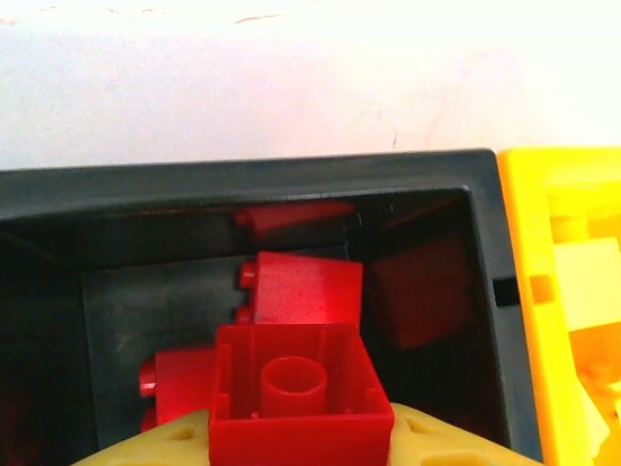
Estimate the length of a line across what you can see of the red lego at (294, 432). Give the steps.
Actual span: about 2.9 cm
Edge pixels: (209, 432), (389, 432)
Apparent span = 389 - 209 = 180 px
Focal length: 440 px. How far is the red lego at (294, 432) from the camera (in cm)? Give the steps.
Depth = focal length * actual span / apparent span = 440 * 2.9 / 180 = 7.1 cm
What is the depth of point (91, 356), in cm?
14.8
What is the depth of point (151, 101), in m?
0.16
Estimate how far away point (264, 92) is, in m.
0.17
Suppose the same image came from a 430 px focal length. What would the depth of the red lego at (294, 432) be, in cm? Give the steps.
Depth = focal length * actual span / apparent span = 430 * 2.9 / 180 = 6.9 cm
